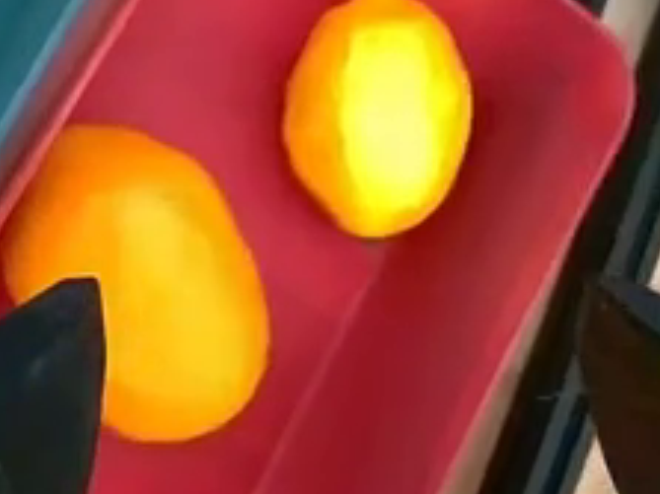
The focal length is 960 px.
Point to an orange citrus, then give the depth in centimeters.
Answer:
(140, 279), 21.5 centimeters

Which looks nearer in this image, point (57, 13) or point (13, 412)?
point (13, 412)

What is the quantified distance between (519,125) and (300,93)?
0.064 m

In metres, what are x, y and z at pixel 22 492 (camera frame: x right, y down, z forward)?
(-0.025, 0.020, 0.079)

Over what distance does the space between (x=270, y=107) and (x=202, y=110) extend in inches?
0.82

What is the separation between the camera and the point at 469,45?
0.885 feet

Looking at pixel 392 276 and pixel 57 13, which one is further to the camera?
pixel 392 276

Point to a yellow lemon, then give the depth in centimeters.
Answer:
(377,110), 24.9 centimeters

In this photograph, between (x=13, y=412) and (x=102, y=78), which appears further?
(x=102, y=78)

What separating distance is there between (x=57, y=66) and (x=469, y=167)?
0.129 metres

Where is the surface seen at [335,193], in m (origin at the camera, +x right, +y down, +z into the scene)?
(0.001, -0.015, 0.260)

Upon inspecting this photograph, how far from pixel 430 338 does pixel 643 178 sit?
104mm

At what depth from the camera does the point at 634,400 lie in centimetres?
9.7

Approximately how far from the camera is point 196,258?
22.1 centimetres

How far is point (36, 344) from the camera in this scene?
0.278 ft

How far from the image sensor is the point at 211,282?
0.732 feet

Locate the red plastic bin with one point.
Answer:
(480, 99)

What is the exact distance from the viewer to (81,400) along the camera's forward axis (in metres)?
0.094

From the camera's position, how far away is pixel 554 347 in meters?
0.323

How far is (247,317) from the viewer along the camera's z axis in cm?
23.0
